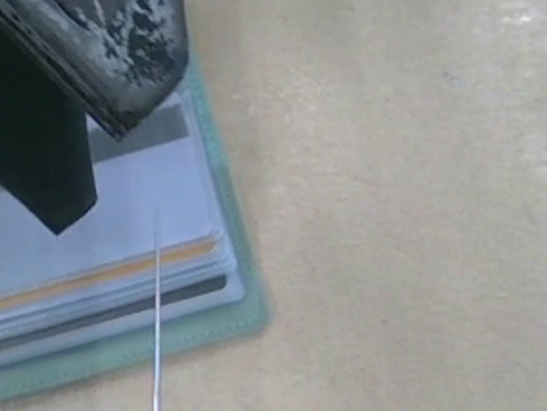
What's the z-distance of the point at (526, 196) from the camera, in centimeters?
28.7 centimeters
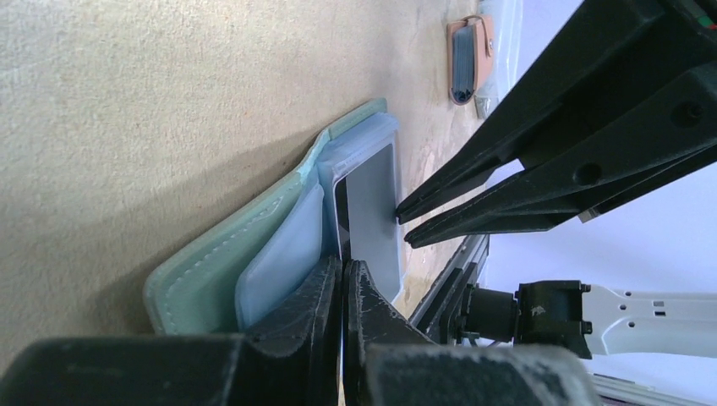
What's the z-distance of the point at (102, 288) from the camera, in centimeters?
8.1 centimeters
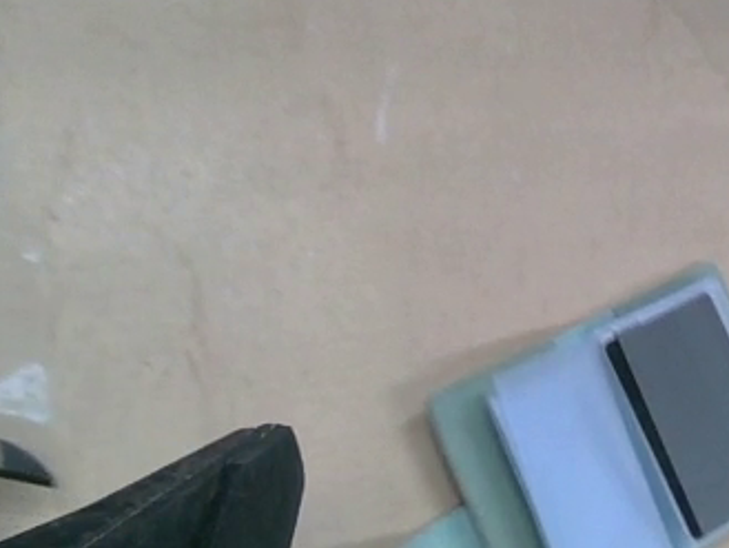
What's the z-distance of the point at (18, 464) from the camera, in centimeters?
29.0 centimeters
